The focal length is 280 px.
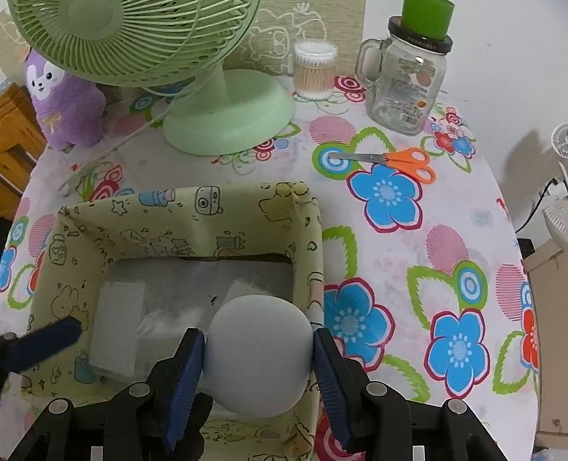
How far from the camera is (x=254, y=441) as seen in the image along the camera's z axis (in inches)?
4.65

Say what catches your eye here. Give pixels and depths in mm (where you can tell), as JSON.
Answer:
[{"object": "white rounded dome", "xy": [260, 353], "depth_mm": 105}, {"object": "green table fan", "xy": [223, 108], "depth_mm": 316}, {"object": "cotton-swab jar", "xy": [314, 70], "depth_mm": 311}, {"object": "purple plush", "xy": [68, 99], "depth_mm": 272}, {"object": "green lid", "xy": [427, 13]}]

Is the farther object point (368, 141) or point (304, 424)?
point (368, 141)

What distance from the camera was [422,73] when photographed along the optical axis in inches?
9.42

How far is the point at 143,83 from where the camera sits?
8.38 inches

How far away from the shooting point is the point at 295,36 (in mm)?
336

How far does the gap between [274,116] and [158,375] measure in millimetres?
308

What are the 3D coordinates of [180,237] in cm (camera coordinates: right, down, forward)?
(-7.7, 0.4, 20.0)

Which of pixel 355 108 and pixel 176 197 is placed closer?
pixel 176 197

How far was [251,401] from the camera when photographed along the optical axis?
3.92 inches

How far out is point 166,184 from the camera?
0.294 m

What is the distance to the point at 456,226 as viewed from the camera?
0.261m

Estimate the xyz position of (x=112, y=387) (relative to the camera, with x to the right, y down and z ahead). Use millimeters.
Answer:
(-150, 135, 183)

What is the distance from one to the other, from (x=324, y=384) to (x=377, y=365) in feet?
0.462

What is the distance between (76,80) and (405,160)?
0.436 m

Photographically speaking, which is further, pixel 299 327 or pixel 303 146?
pixel 303 146

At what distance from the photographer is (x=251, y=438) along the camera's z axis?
0.124 meters

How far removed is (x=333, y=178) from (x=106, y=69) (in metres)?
0.239
